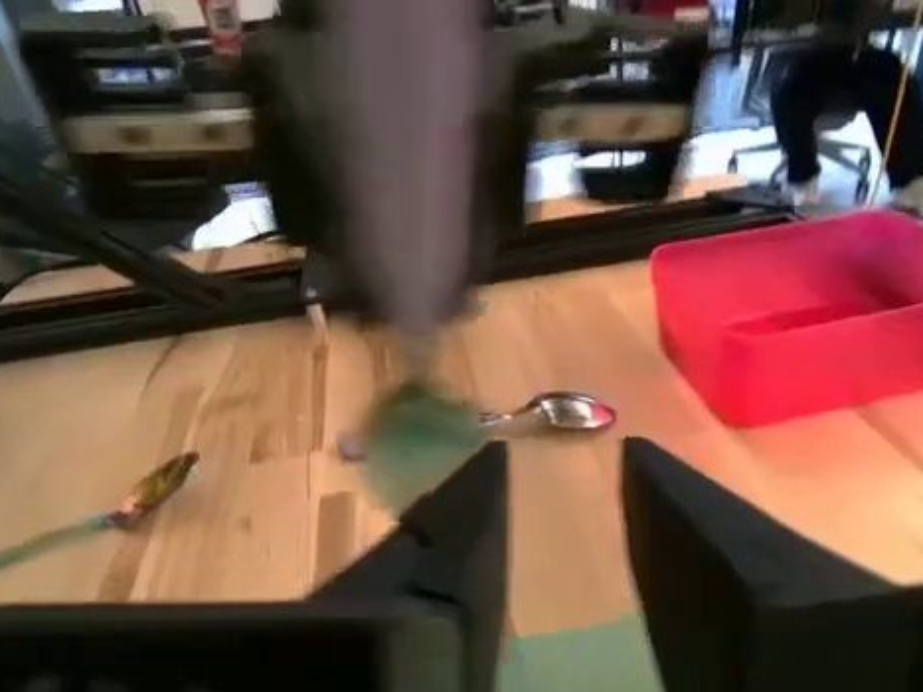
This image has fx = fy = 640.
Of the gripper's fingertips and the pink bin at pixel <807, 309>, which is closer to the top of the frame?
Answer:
The pink bin at pixel <807, 309> is nearer the top of the frame than the gripper's fingertips.
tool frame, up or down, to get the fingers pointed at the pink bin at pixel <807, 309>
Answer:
It's down in the gripper's frame.
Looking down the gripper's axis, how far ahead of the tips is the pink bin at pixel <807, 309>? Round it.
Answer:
That'd be 0.36 meters.
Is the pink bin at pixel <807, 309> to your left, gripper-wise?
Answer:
Nope.
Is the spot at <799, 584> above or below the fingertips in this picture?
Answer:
In the picture, the spot at <799, 584> is below the fingertips.
